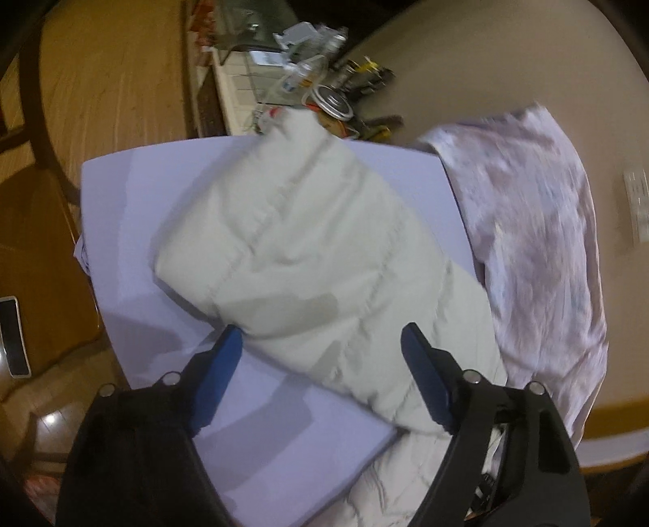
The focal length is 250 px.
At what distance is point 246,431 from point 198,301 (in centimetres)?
9.0

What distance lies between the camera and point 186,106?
86.2 cm

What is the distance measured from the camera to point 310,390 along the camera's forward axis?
0.159 metres

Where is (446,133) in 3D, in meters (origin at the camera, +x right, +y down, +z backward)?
(0.254, -0.270, -0.415)

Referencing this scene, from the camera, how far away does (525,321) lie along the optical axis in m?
0.367

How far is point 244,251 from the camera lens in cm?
12.1

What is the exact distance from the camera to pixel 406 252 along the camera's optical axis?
0.204 m

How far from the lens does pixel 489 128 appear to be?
37.6 centimetres

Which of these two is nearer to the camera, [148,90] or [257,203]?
[257,203]

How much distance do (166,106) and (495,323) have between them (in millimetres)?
1415

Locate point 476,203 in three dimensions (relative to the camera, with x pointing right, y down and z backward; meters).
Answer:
(0.267, -0.107, -0.367)

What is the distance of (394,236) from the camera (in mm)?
194

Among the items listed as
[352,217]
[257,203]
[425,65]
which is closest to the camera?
[257,203]

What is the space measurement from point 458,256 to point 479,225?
3.51 inches

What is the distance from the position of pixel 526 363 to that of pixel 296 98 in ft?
2.863

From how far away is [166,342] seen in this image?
0.111 meters
